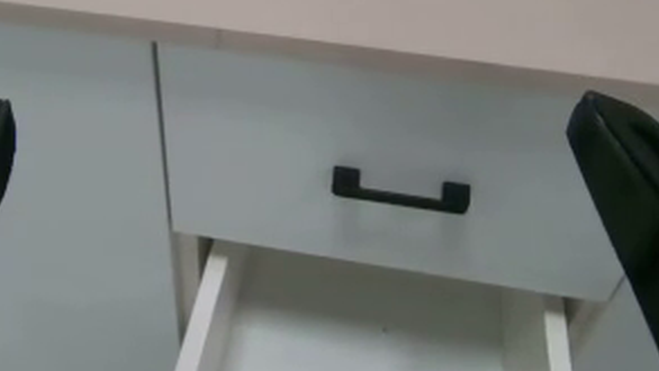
Checking: how far is point <77, 149> from my camera right now?
About 58 cm.
i need the depth for point <21, 25>
About 50 cm.
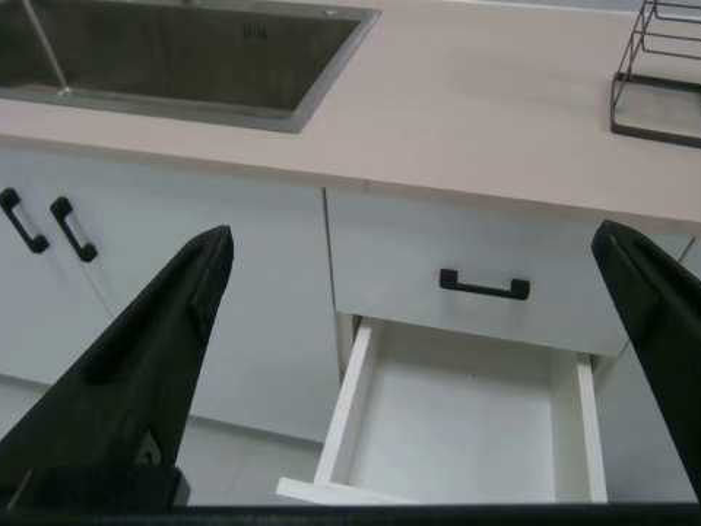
Checking: how far is the open drawer at <466, 424> from my camera right now?
About 72 cm.
i need the depth for point <12, 167>
About 61 cm.
